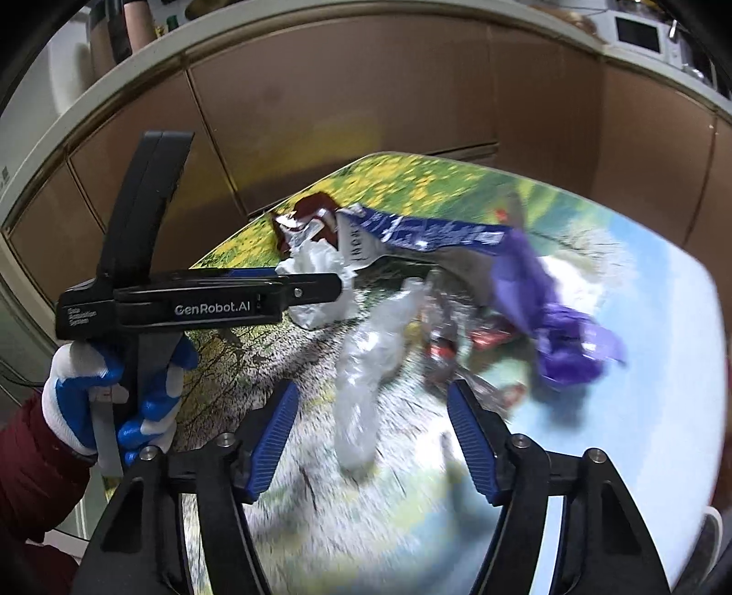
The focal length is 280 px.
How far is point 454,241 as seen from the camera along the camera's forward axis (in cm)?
16.9

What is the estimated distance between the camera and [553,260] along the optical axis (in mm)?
202

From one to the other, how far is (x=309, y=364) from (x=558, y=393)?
162mm

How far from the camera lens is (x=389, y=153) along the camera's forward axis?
0.447 meters

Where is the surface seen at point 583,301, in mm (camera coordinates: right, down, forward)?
(163, -8, 172)

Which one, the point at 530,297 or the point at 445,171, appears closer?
the point at 530,297

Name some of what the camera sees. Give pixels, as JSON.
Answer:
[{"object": "clear plastic wrap", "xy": [366, 366]}]

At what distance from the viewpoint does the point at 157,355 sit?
0.125 metres

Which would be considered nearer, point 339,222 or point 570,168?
point 339,222

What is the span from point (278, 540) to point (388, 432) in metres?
0.092

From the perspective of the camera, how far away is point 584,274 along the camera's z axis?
188 mm

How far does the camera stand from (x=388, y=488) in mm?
125

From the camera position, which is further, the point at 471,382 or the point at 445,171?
the point at 445,171

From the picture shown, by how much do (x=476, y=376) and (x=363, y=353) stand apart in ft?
0.206

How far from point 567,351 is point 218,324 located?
170mm

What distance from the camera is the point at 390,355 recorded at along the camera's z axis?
6.22 inches

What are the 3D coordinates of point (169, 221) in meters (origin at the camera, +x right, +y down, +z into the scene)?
(-0.351, -0.157, 0.380)

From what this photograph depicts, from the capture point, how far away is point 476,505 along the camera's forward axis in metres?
0.110
